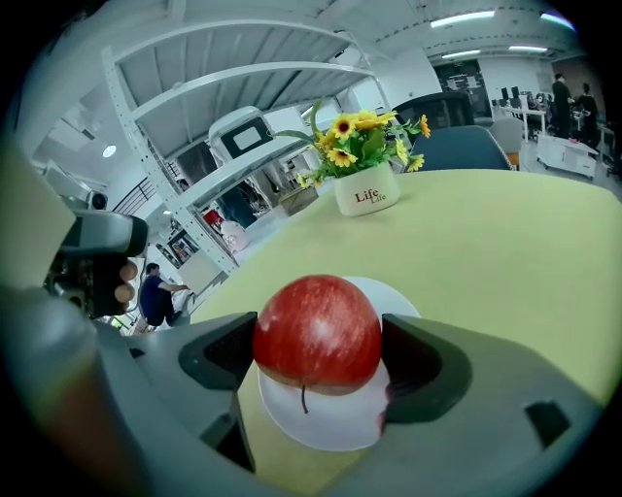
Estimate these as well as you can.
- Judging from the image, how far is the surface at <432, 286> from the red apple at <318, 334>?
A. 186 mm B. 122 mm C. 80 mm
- B
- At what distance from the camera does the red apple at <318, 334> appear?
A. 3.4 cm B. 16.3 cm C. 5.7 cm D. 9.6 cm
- C
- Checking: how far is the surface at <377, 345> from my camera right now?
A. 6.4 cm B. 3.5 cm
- A
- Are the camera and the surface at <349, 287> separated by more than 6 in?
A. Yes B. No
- B
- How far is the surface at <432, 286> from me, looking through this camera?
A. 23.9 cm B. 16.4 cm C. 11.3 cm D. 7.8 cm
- C
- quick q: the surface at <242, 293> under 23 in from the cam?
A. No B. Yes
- B
